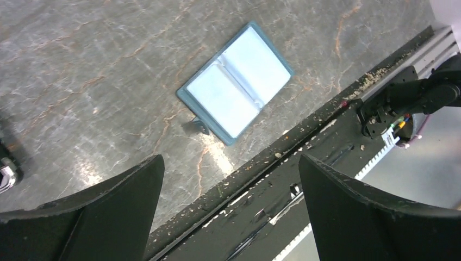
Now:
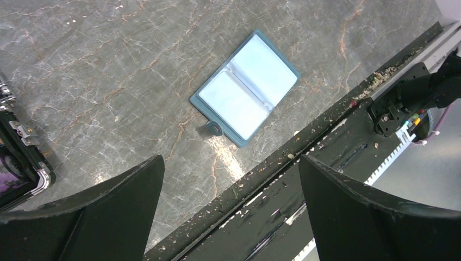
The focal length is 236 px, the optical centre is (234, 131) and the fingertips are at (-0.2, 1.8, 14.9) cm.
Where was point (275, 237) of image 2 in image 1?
[258, 236]
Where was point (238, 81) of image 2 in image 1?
[229, 76]
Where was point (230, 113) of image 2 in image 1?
[219, 109]
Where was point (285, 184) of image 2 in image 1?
[271, 184]
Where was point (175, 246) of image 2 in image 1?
[155, 244]
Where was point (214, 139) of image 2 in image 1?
[200, 136]
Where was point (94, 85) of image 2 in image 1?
[70, 71]
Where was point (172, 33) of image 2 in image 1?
[160, 19]
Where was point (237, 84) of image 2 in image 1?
[228, 78]
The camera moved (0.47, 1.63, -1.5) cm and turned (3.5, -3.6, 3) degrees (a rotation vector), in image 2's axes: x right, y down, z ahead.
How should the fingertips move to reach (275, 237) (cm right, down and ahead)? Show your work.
Match in image 1: (258, 236)
Lens distortion: small
Without the rotation = (258, 236) rotated by (-3.5, 3.6, -3) degrees = (280, 253)
Disparity in y = 253 - 237 = 16 px
Pixels from centre = 253 - 131 = 122 px
Depth = (focal length × move down - pixels from centre × move ahead) / disparity = (236 × 1.63 - 122 × (-1.5)) / 16 = (384.68 - (-183)) / 16 = 567.68 / 16 = 35.5 cm
Right of the camera = (x - centre x) × depth / focal length = (275 - 234) × 35.5 / 236 = 6.2 cm
Down from the camera = (y - centre y) × depth / focal length = (237 - 131) × 35.5 / 236 = 15.9 cm
Offset = (right, down, depth) - fingertips = (6.2, 15.9, 35.5) - (-0.2, 1.8, 14.9) = (6.4, 14.1, 20.6) cm
Would the fingertips close on that exact spot? no
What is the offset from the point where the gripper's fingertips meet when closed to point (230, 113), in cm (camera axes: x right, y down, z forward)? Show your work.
Match in image 1: (219, 109)
Lens distortion: small
Without the rotation = (219, 109) rotated by (-3.5, 3.6, -3) degrees = (233, 124)
Disparity in y = 124 - 113 = 11 px
Pixels from centre = 124 - 131 = -7 px
Depth = (focal length × move down - pixels from centre × move ahead) / disparity = (236 × 1.63 - (-7) × (-1.5)) / 11 = (384.68 - 10.5) / 11 = 374.18 / 11 = 34.0 cm
Right of the camera = (x - centre x) × depth / focal length = (230 - 234) × 34.0 / 236 = -0.6 cm
Down from the camera = (y - centre y) × depth / focal length = (113 - 131) × 34.0 / 236 = -2.6 cm
Offset = (right, down, depth) - fingertips = (-0.6, -2.6, 34.0) - (-0.2, 1.8, 14.9) = (-0.4, -4.4, 19.1) cm
Would the fingertips close on that exact spot? no
